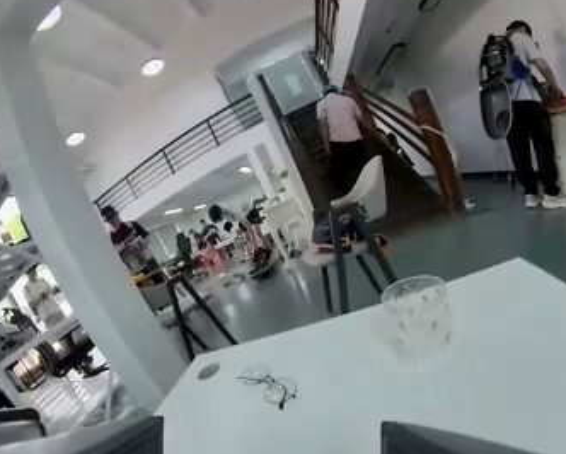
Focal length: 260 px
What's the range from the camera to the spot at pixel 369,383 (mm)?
296 millimeters.

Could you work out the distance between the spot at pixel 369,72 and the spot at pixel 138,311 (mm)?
5279 millimeters.

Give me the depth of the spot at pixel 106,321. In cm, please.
89.9 centimeters.

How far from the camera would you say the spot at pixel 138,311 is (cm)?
106.4 centimeters.

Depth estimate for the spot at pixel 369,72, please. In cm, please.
454.2 centimeters.

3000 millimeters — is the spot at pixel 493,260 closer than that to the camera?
Yes.

